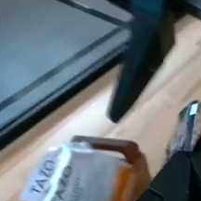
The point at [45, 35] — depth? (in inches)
96.6in
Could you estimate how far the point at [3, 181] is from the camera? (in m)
0.378m
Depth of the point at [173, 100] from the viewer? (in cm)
39.5cm
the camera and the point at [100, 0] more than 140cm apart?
yes
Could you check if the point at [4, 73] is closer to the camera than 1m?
no
